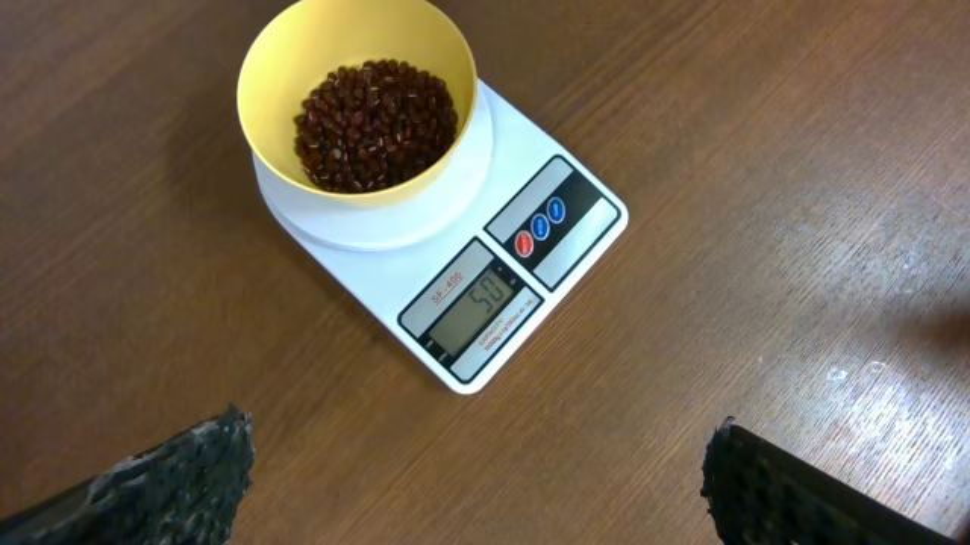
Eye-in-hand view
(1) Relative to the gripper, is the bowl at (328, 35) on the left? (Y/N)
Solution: Y
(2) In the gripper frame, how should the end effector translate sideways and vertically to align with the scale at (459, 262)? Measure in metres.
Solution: left: 0.015 m, down: 0.049 m
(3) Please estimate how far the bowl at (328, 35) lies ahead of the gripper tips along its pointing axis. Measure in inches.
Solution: 9.2 in
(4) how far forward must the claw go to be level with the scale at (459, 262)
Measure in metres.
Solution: 0.191 m
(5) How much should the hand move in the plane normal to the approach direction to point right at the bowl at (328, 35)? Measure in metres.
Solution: left: 0.088 m, up: 0.072 m
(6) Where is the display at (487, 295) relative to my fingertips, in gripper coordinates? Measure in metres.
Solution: right: 0.001 m, down: 0.066 m, forward: 0.181 m
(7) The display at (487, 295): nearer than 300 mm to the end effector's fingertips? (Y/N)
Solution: Y
